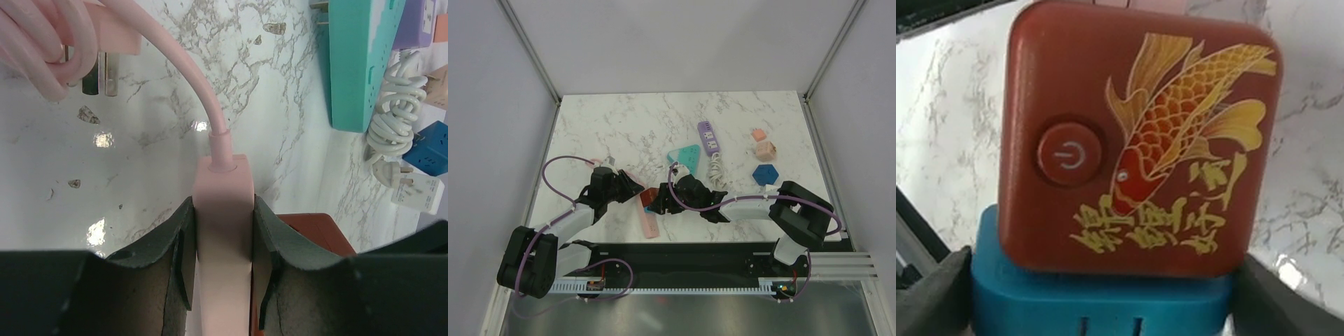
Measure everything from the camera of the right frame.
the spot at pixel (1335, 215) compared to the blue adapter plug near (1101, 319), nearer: The blue adapter plug near (1101, 319).
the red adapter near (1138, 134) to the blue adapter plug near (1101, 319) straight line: 0.041 m.
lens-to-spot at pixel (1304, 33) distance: 0.177 m.
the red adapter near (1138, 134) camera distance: 0.112 m.
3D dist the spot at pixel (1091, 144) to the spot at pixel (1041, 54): 0.019 m.
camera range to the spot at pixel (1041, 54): 0.107 m.
